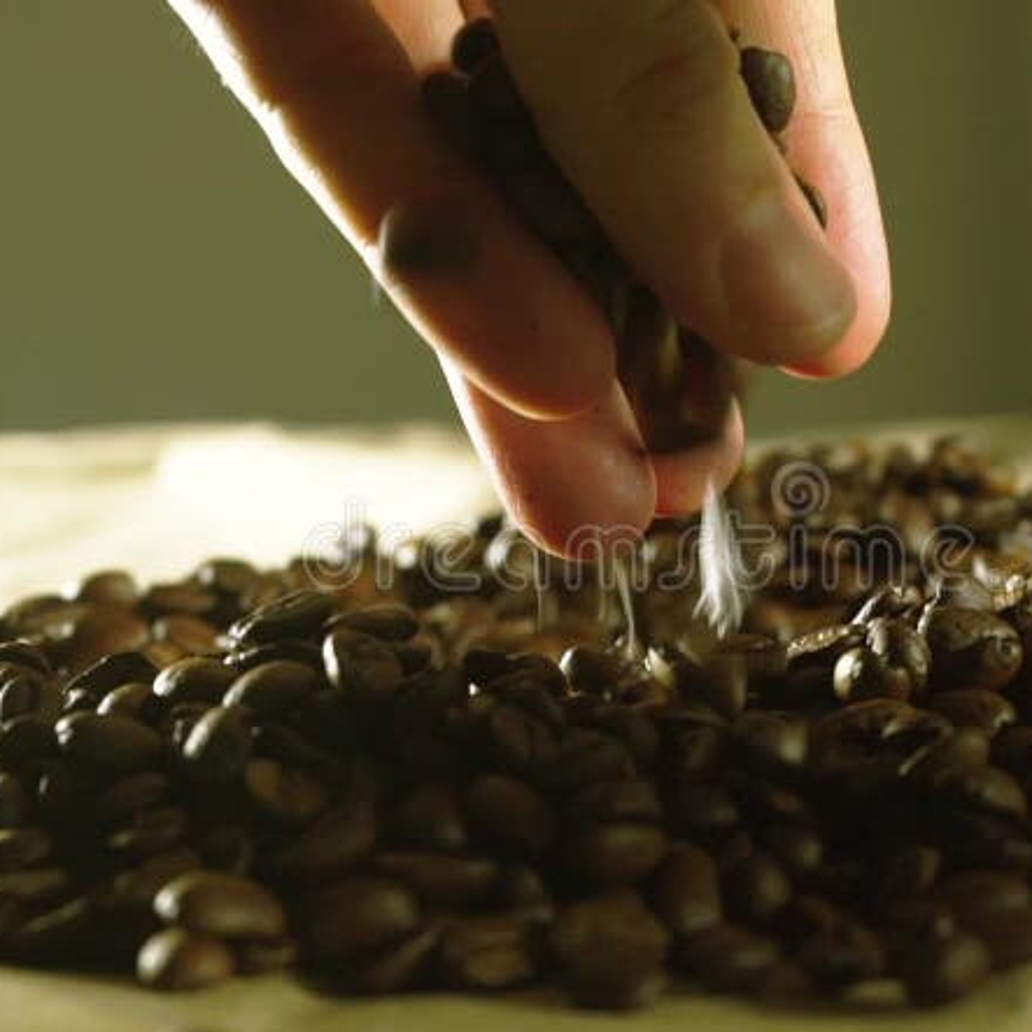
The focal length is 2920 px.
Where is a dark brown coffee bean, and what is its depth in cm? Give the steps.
Pixel: (222, 907)
Opposite edges: (157, 895), (285, 916)
Apparent size = sqrt((285 - 157)**2 + (916 - 895)**2) = 130 px
Physical size ~ 1.1 cm
Depth = focal length * physical size / apparent size = 2920 * 1.1 / 130 = 24.7 cm
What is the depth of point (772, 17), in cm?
32.0
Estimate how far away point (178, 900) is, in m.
0.236
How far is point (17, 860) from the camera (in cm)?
24.5
